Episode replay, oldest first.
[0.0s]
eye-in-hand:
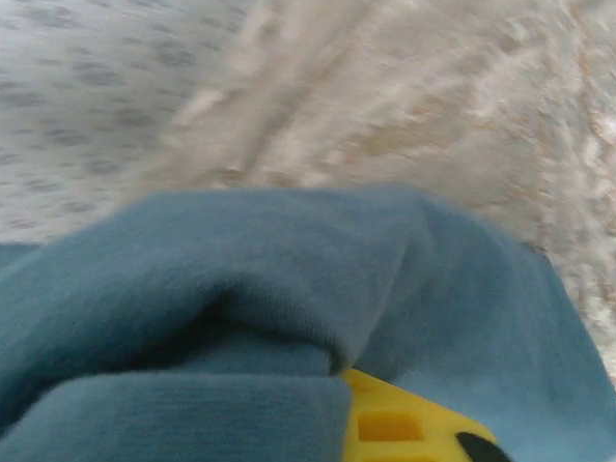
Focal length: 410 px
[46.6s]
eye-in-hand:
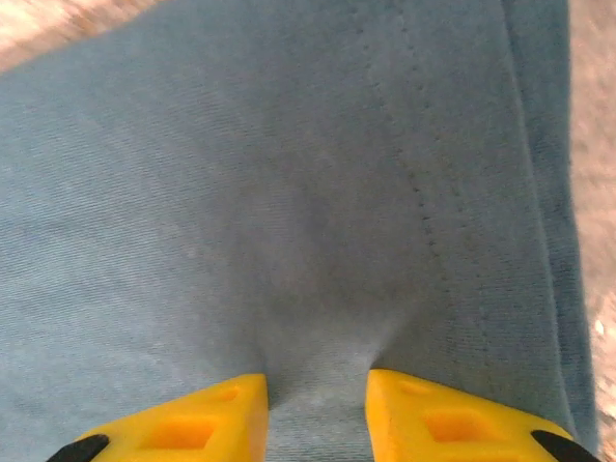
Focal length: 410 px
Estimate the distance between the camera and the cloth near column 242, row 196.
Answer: 3.4 inches
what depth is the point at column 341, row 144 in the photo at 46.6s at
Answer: 3.0 inches
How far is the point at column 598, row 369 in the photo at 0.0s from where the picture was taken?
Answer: 8.8 inches
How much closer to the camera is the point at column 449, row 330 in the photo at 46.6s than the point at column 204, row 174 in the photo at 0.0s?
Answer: 16.2 inches
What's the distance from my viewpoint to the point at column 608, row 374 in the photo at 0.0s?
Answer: 9.1 inches
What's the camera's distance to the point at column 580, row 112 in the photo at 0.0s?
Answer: 9.4 inches
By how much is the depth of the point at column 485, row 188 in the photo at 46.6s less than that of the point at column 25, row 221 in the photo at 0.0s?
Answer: 23.1 inches
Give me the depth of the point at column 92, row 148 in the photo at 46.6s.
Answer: 3.5 inches
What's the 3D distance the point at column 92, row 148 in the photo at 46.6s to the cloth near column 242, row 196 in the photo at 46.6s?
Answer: 1.4 inches
